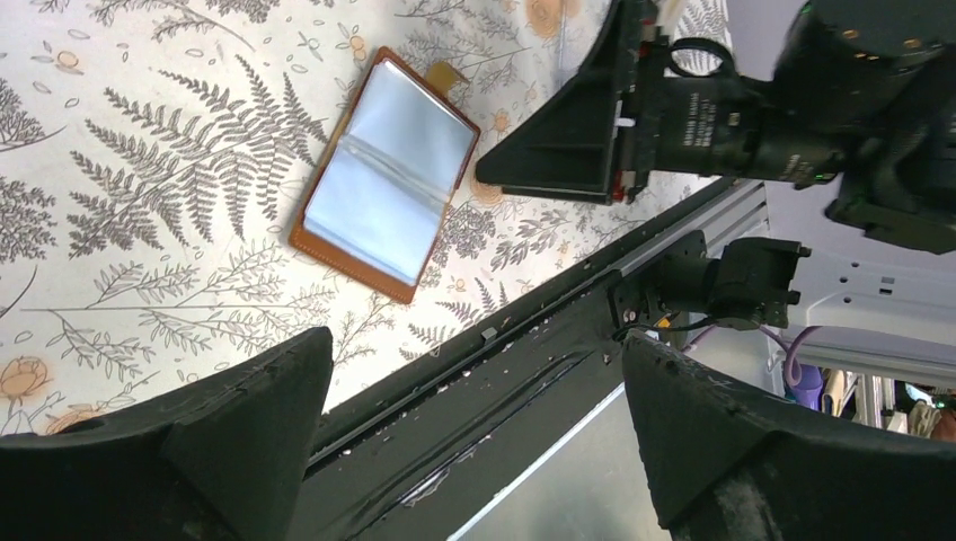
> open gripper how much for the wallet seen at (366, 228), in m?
I'd estimate 0.101 m.
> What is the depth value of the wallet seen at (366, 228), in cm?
Its depth is about 33.5 cm.
